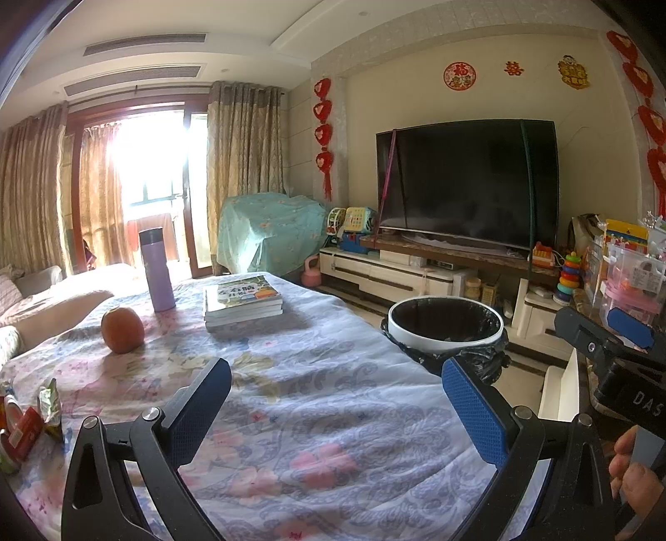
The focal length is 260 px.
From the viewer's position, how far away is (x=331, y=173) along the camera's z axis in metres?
2.127

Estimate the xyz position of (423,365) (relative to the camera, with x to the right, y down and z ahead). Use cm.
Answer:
(12.0, 11.0, 32.1)

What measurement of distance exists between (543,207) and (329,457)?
4.522 ft

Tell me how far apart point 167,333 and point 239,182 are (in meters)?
2.451

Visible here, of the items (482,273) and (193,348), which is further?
(482,273)

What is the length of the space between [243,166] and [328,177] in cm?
99.1

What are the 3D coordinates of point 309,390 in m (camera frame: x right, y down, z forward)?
(-0.029, 0.122, 0.276)

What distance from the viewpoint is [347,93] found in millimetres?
1847

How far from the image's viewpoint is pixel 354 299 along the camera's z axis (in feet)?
6.023

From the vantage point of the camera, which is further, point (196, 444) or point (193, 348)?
point (193, 348)

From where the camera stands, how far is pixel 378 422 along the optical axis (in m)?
0.226

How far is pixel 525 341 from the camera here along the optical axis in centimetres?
97.1

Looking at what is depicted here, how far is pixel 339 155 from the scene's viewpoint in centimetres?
204.7

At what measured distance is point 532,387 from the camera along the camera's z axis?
78.1 centimetres

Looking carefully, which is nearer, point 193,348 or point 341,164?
point 193,348

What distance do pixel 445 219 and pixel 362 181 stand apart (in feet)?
2.871

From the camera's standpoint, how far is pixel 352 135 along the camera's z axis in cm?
195.4
